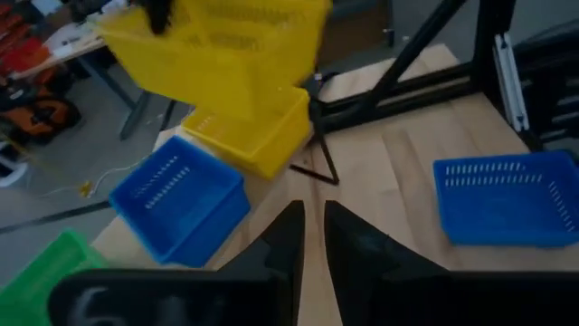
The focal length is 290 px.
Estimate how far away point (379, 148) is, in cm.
53.2
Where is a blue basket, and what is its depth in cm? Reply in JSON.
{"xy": [179, 202], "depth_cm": 38.2}
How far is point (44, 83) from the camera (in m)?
3.360
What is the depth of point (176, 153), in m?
0.395
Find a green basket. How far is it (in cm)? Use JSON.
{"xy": [69, 256], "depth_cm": 34.5}
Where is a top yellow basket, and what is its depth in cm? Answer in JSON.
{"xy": [250, 60], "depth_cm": 16.5}
